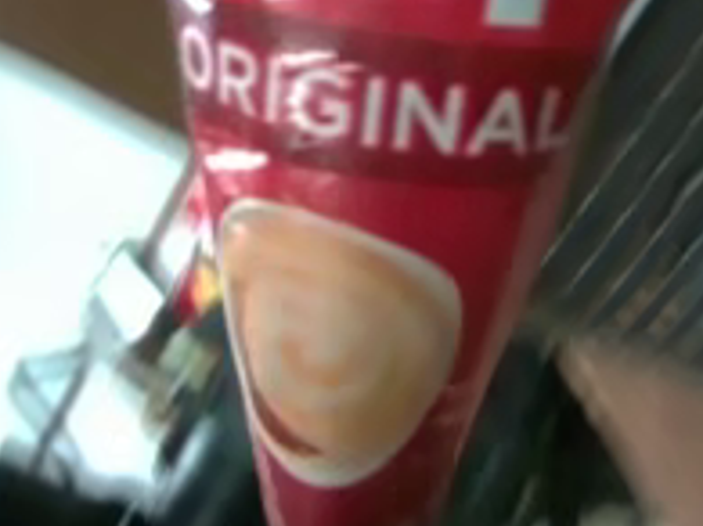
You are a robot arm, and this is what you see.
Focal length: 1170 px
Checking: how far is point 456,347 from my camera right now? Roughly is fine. 7 centimetres or so.
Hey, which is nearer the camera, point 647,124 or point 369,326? Pretty sure it's point 369,326.
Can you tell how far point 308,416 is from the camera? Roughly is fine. Depth: 7 centimetres.
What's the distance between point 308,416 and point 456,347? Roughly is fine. Somewhere around 1 centimetre.
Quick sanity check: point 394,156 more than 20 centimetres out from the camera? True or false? false
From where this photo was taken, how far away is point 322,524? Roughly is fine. 8 centimetres.
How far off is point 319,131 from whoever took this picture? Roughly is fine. Somewhere near 7 centimetres.
